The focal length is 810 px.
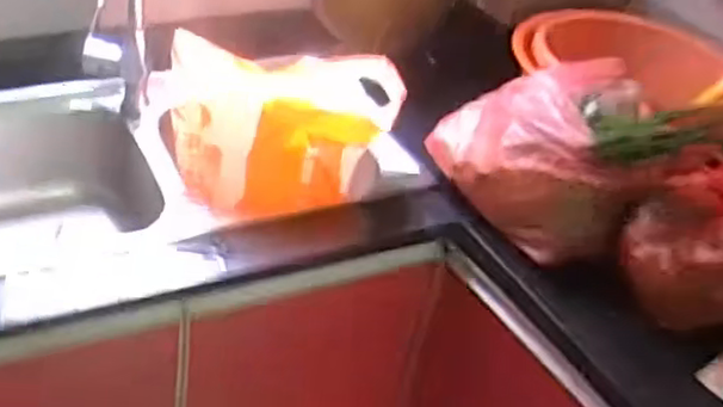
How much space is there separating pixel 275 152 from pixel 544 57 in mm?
441

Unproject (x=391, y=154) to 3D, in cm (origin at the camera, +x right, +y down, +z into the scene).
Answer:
(3.8, -7.4, 123.1)

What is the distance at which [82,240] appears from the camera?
1.24 meters

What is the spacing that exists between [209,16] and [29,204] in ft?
1.51

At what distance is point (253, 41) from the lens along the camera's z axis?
1.42 m

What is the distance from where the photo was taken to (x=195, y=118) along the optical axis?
3.683 feet

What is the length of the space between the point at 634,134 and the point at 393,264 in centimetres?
35.1

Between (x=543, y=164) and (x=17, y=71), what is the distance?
786 mm

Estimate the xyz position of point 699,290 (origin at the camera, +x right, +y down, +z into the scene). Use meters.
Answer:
(0.373, 0.097, 1.006)

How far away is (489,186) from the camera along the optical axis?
1.09 m

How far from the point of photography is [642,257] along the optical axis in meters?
1.03

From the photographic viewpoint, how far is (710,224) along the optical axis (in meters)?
1.01

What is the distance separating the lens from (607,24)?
119.7 cm

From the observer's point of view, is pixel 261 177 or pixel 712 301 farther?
pixel 261 177

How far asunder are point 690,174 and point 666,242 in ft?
0.28

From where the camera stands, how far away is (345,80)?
3.859ft

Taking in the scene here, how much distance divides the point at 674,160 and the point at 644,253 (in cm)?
12.4

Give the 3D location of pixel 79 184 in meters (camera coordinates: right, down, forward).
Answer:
(-0.468, -0.031, 1.282)

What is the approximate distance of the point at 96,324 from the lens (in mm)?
931
